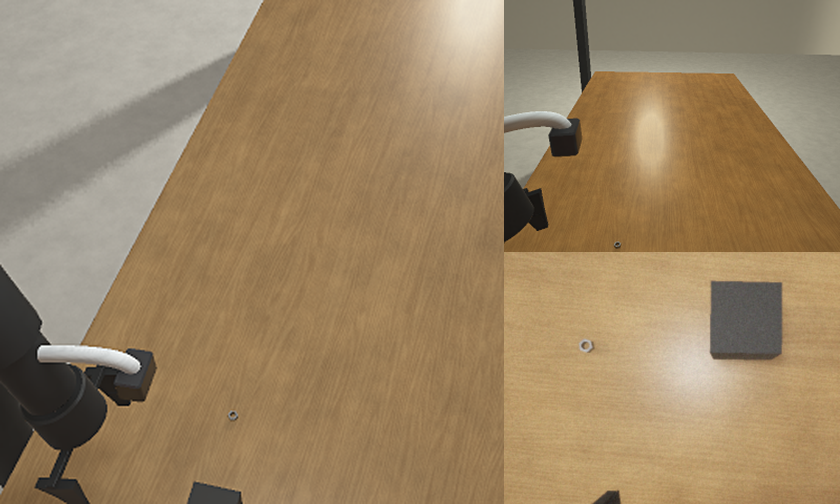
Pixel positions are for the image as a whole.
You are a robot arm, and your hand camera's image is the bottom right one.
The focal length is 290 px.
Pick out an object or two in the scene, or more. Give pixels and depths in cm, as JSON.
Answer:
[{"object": "cube", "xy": [746, 319], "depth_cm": 19.0}, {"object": "nut", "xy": [582, 345], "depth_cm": 25.9}]

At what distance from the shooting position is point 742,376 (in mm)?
236

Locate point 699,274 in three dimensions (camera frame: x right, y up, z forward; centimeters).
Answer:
(2.5, 8.6, 24.5)

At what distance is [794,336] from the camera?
0.228 metres

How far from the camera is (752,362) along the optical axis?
235 mm

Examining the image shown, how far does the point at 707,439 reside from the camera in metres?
0.240

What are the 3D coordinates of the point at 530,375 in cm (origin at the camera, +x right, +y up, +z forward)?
(-11.0, 0.2, 26.9)

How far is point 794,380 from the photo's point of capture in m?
0.227

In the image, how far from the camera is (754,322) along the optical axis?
189mm

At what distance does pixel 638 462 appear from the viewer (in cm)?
25.0

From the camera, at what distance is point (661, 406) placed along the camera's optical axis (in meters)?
0.248
